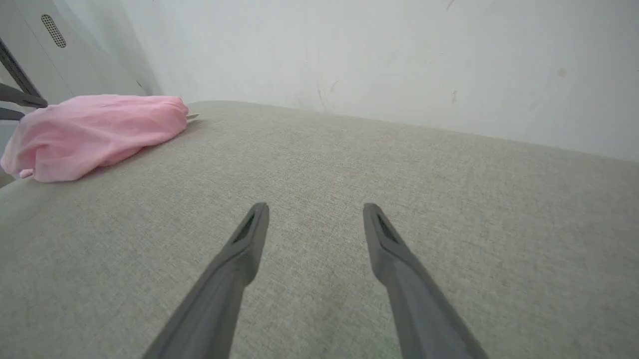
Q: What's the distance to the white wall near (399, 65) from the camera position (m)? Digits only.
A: 0.403
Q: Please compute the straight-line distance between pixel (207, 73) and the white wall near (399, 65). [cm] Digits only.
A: 54.8
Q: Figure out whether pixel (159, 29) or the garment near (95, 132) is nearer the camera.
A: garment near (95, 132)
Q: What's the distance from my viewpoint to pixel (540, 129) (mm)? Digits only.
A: 343
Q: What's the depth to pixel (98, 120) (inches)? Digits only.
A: 10.6
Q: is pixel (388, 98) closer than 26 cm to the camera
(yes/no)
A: no
